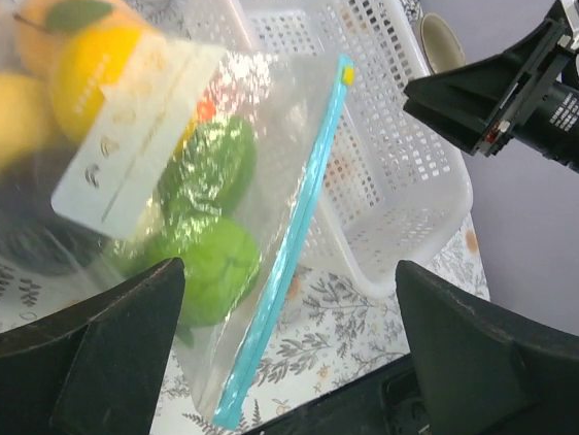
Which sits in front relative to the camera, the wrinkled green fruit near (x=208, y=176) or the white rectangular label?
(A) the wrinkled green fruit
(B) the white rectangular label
B

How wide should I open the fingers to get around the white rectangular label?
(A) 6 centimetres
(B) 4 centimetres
B

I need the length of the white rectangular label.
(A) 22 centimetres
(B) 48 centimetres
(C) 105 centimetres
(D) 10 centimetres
D

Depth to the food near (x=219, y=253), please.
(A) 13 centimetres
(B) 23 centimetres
B

